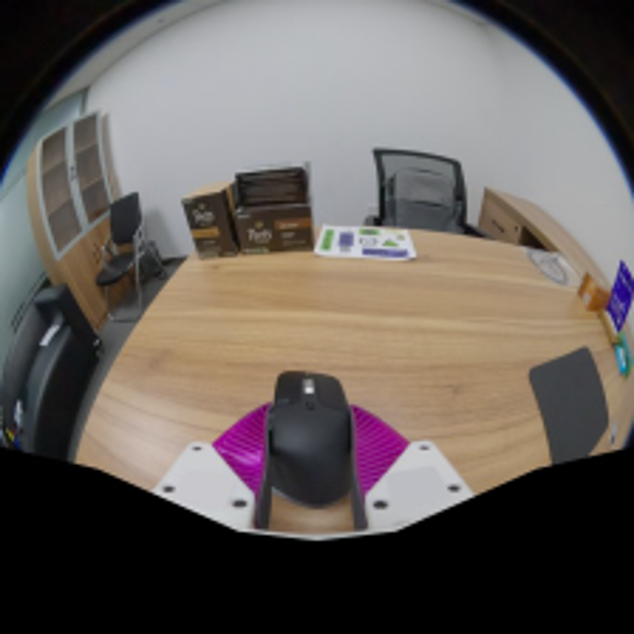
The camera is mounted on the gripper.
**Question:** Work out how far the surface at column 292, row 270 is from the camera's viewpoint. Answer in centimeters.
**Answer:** Roughly 43.6 cm from the viewpoint.

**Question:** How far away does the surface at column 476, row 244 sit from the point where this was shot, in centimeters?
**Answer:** The surface at column 476, row 244 sits about 49.7 cm away.

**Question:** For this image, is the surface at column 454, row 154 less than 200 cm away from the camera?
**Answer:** Yes

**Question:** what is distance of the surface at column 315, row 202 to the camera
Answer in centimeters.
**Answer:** Roughly 157.4 cm from the viewpoint.

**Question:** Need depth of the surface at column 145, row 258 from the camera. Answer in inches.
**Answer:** Depth: 68.7 in.

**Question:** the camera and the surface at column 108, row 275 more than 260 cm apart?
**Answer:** No

